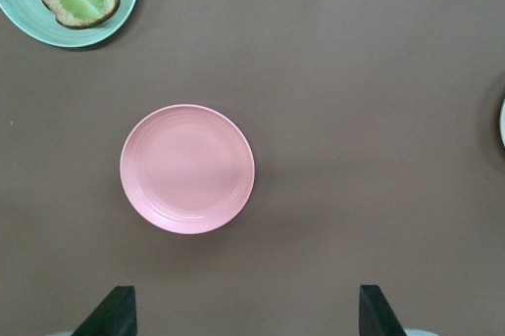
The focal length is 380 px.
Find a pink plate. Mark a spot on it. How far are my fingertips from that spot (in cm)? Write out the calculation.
Where the fingertips would meet: pixel (248, 293), depth ≈ 16.4 cm
Pink plate: pixel (185, 169), depth ≈ 58.6 cm
Forward = object depth − fingertip depth = 58.6 − 16.4 = 42.2 cm
Right of the fingertips ≈ -12.4 cm
Down from the fingertips ≈ -3.2 cm
Distance = √(forward² + right² + down²) = √(42.2² + (-12.4)² + (-3.2)²) = 44.1 cm
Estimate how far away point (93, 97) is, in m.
0.560
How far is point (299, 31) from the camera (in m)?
0.558
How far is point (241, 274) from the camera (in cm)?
62.4
